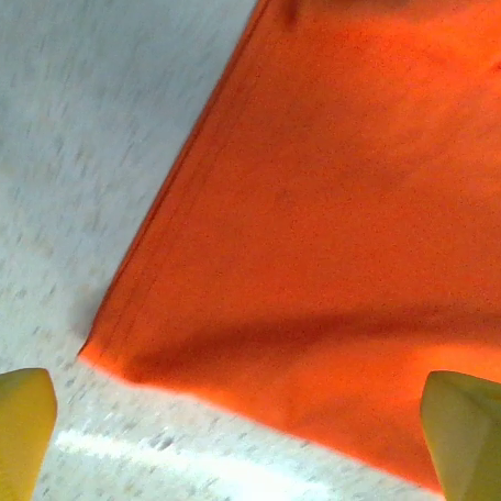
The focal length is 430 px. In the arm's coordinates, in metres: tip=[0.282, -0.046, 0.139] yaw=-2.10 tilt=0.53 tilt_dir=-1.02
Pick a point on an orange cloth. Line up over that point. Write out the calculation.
Orange cloth: pixel (363, 226)
Spot straight below the gripper: (170, 301)
Gap right in the picture ≈ 0.107 m
Gap up in the picture ≈ 0.038 m
Picture right, in the arm's axes = (cos(yaw), sin(yaw)) = (cos(-2.10), sin(-2.10)) = (-0.505, -0.863)
Picture up, in the arm's axes = (-sin(yaw), cos(yaw)) = (0.863, -0.505)
Move = gap right * picture right + gap up * picture up = 0.107 * (-0.505, -0.863) + 0.038 * (0.863, -0.505) = (-0.021, -0.112) m
Target = tip + move = (0.282, -0.046) + (-0.021, -0.112) = (0.261, -0.158) m
Distance to move = sqrt((-0.021)^2 + (-0.112)^2) = 0.114 m
Lined up before moving (within 0.02 m)? 0.114 >= 0.02, so no
